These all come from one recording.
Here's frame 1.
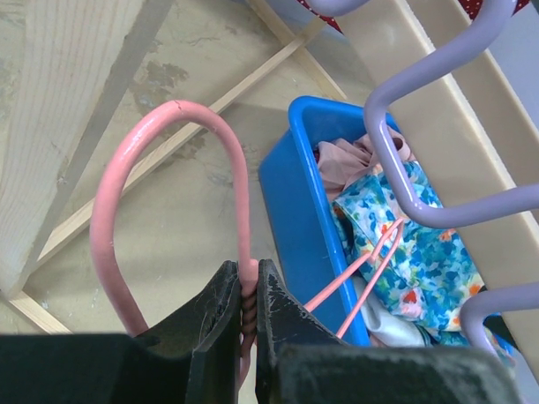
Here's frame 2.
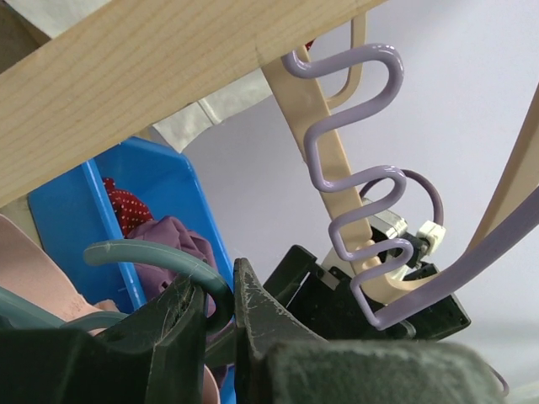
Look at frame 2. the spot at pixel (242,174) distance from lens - 86.1 centimeters
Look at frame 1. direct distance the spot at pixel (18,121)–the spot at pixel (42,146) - 1.0 centimeters
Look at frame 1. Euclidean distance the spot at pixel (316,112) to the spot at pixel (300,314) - 41.2 centimeters
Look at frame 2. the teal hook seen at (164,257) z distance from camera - 10.9 centimeters
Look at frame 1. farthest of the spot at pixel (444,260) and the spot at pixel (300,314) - the spot at pixel (444,260)
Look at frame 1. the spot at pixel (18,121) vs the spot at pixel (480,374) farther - the spot at pixel (18,121)
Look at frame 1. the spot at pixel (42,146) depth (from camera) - 12.0 centimeters
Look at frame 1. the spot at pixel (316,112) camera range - 47.4 centimeters
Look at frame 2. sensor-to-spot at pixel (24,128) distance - 7.2 centimeters
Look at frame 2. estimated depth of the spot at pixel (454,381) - 3.2 centimeters
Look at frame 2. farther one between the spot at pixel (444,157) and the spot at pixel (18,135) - the spot at pixel (444,157)
